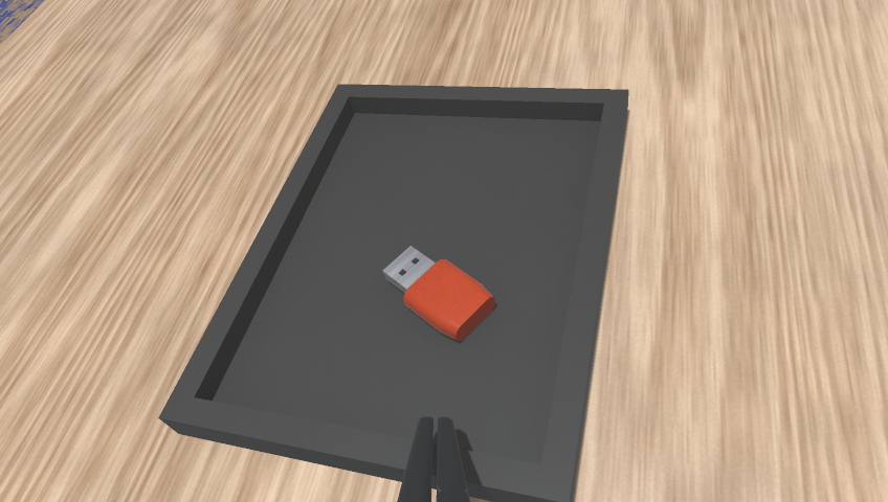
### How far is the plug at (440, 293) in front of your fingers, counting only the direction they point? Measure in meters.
approximately 0.03 m

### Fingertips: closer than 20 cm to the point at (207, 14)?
no

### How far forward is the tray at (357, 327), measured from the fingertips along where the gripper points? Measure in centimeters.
approximately 4 cm

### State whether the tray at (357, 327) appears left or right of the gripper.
left

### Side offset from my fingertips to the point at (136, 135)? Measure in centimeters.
13 cm to the left

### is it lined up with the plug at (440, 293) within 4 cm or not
yes

